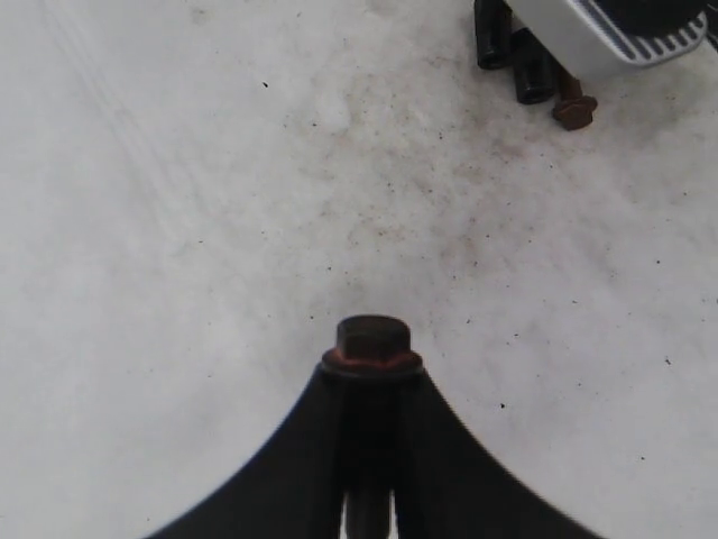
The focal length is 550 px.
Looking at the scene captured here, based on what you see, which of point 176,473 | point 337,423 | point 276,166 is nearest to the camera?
point 337,423

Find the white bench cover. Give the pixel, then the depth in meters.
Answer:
(169, 225), 0.266 meters

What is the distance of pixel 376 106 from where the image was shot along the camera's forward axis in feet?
0.920

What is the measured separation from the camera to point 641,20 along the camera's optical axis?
18.7 cm

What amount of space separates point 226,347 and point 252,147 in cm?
9.8

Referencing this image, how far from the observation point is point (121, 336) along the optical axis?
0.255 metres

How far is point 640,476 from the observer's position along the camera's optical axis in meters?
0.244

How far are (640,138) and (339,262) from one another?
0.161 meters

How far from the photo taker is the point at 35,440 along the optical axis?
246mm

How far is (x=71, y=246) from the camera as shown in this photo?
264 mm

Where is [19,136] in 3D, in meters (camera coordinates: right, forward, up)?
(-0.168, 0.276, 0.054)

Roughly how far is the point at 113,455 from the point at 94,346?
0.049 meters

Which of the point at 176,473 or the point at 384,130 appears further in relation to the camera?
the point at 384,130

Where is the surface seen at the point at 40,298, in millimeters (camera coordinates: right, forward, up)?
(-148, 259, -24)

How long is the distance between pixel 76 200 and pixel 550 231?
0.228m

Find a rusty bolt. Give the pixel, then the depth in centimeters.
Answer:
(373,340), 10.4 centimeters

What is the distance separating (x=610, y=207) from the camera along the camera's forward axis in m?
0.270

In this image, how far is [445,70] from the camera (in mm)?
285

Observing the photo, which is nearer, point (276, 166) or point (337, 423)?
point (337, 423)
